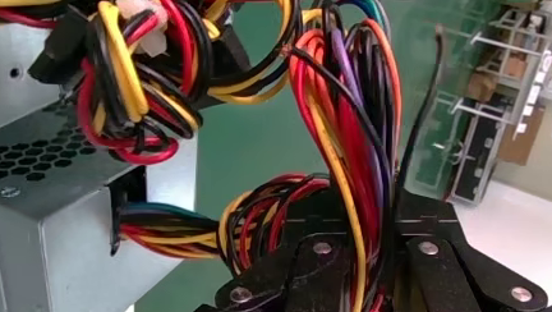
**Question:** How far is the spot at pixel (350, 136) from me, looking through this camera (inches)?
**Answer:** 5.0 inches

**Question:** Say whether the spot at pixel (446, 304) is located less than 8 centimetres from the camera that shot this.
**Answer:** Nope

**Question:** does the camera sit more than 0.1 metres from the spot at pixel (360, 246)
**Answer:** Yep

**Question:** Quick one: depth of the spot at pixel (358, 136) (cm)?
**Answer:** 12.7 centimetres

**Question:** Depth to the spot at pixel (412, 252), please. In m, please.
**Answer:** 0.113 metres

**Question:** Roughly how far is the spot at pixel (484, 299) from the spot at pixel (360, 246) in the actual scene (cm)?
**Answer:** 3.4 centimetres

